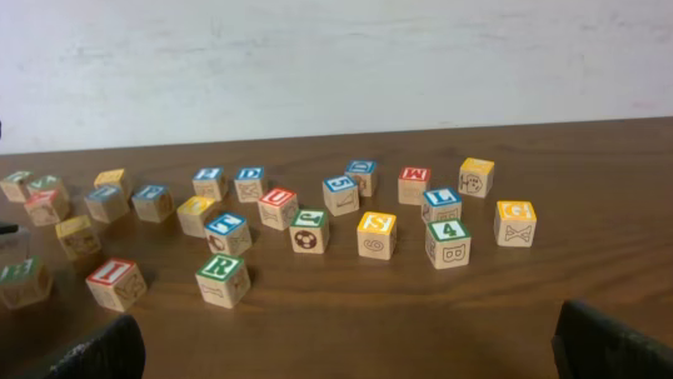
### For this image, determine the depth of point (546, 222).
I'd say 39.1 centimeters.

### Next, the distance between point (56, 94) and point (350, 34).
I'd say 45.5 centimeters.

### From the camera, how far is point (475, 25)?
That's 53.3 centimeters.

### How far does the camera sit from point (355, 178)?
Maybe 44.5 centimeters.

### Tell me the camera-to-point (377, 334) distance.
It's about 29.4 centimeters away.

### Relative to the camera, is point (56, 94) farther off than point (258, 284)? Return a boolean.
true

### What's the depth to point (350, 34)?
Close to 54.9 centimeters.

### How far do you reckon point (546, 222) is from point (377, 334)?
Straight line: 21.3 centimeters.

